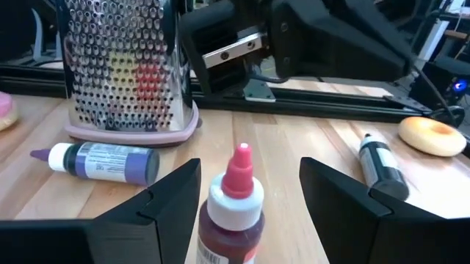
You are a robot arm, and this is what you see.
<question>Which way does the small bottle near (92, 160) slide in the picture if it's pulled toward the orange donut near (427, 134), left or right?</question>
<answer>Right</answer>
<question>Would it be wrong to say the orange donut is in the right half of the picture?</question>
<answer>No</answer>
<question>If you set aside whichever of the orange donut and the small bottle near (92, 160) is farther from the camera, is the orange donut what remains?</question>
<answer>No</answer>
